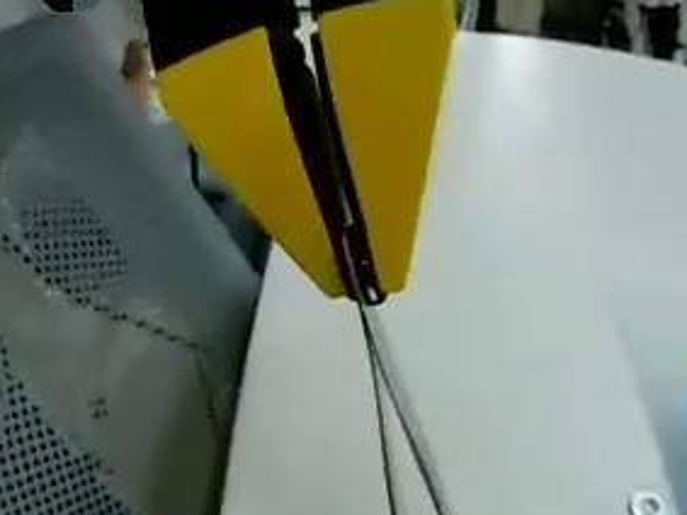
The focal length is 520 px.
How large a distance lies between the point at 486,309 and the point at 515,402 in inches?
2.03

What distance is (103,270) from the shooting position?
17.7 cm

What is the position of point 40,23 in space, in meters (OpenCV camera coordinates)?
(-0.115, -0.089, 0.153)

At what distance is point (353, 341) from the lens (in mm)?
212

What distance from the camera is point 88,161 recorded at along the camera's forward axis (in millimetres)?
177

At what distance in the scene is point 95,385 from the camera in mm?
162

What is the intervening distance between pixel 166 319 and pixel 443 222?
0.156m

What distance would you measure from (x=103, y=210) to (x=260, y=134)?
13.1 cm

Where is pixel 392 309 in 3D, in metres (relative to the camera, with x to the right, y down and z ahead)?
(0.022, 0.023, 0.228)

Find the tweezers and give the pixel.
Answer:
(421, 450)

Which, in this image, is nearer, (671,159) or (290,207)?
(290,207)

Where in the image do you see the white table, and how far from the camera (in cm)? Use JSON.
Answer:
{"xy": [598, 224], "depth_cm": 27.7}

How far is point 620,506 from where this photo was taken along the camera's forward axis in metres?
0.146

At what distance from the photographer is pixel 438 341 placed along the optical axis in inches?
8.33

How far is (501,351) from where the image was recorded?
0.677ft

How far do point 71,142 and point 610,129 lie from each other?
397 mm

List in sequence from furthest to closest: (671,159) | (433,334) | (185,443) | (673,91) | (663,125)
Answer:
(673,91) → (663,125) → (671,159) → (433,334) → (185,443)

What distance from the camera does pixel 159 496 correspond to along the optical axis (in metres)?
0.165

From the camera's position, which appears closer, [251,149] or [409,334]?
[251,149]
